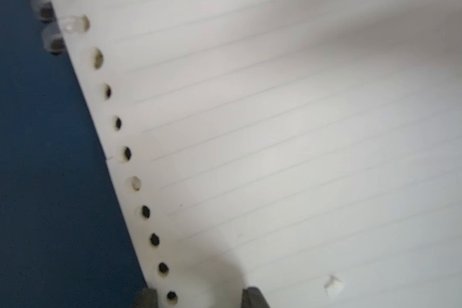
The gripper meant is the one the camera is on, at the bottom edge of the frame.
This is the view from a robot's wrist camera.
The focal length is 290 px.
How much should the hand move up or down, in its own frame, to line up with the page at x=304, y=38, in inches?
Up 2.9 in
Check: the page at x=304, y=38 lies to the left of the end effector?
No
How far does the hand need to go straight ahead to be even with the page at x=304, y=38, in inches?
1.5 in
